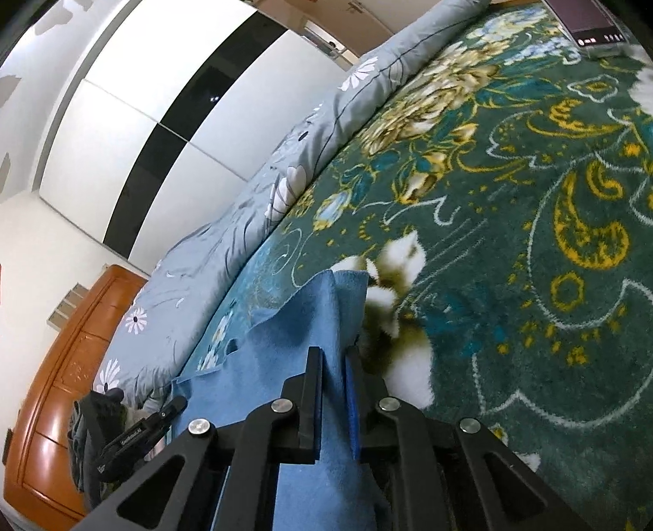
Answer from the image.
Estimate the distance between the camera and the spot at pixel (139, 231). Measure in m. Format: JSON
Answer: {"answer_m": 1.64}
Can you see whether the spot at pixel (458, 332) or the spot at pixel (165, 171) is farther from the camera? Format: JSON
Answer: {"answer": "spot at pixel (165, 171)"}
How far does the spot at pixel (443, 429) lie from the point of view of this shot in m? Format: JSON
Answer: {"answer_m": 0.07}
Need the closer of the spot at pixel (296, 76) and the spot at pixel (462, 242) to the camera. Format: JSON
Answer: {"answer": "spot at pixel (462, 242)"}
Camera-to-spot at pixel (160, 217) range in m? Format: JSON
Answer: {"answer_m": 1.65}
